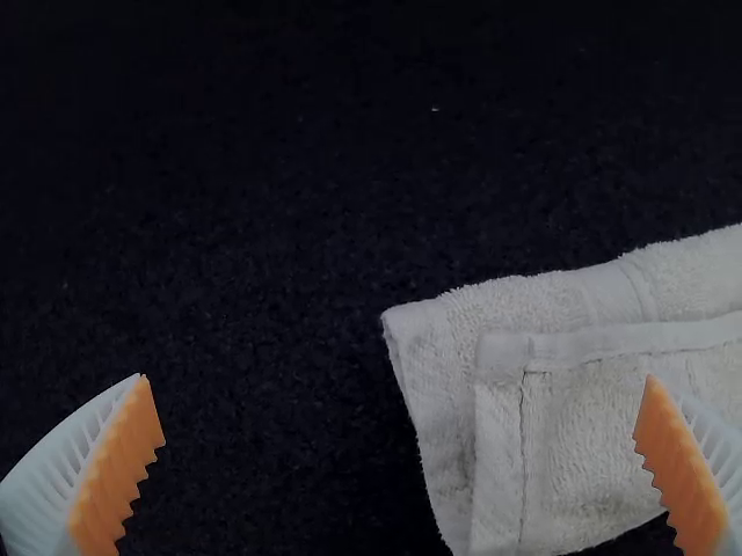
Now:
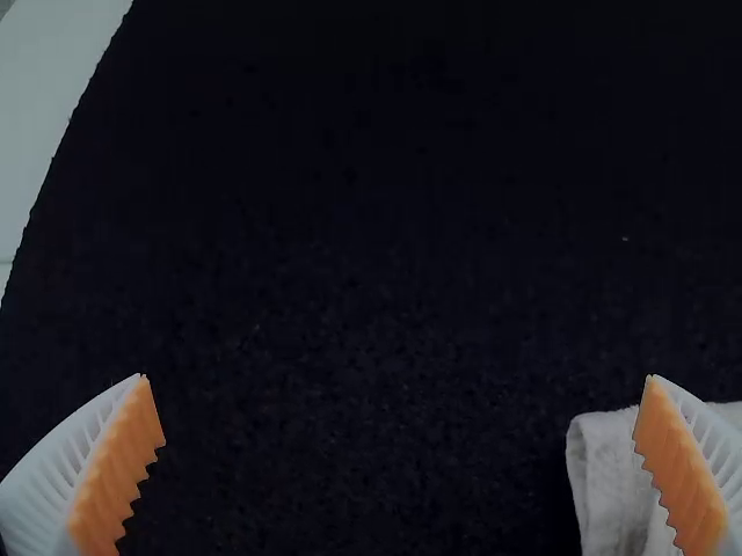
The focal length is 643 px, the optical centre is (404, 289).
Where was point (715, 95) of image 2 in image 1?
out of view
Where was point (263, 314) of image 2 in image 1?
[72, 271]
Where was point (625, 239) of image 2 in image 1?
[435, 111]
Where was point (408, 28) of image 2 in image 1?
out of view
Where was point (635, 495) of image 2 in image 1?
[467, 392]
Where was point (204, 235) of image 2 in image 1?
[18, 209]
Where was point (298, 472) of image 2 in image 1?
hidden
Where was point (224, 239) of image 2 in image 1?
[35, 207]
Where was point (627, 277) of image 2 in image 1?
[441, 150]
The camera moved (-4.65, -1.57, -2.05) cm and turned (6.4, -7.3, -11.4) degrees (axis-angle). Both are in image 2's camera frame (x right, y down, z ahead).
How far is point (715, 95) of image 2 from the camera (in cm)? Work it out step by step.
In image 1: out of view, so can't triangulate
Depth ≈ 34.8 cm
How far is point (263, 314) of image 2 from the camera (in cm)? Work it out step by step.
In image 1: (72, 271)
Lens distortion: too large to triangulate
Depth ≈ 27.2 cm
